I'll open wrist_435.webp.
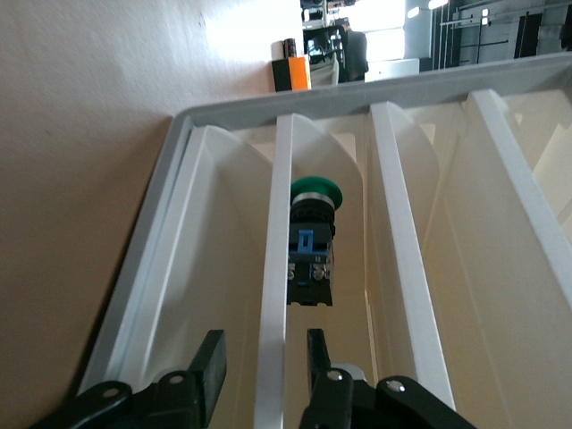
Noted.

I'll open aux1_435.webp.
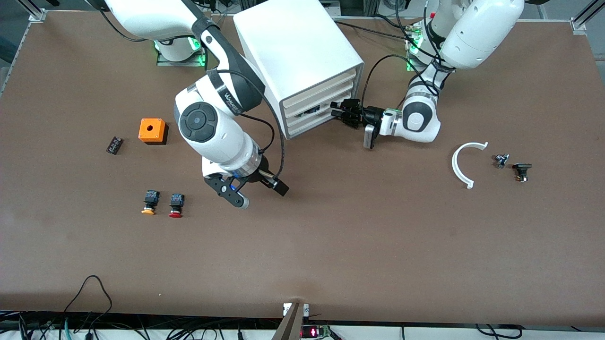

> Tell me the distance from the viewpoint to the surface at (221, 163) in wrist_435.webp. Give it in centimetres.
26.5 cm.
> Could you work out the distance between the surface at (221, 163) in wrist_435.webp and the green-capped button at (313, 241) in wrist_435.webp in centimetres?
10.9 cm.
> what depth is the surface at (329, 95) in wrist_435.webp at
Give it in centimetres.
24.4 cm.
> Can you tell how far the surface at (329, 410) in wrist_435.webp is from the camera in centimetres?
9.2 cm.
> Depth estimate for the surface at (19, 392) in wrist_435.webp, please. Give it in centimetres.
13.0 cm.
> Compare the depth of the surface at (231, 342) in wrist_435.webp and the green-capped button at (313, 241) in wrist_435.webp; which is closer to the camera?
The green-capped button at (313, 241) in wrist_435.webp.
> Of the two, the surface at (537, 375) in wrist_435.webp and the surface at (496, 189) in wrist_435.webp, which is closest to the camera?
The surface at (537, 375) in wrist_435.webp.
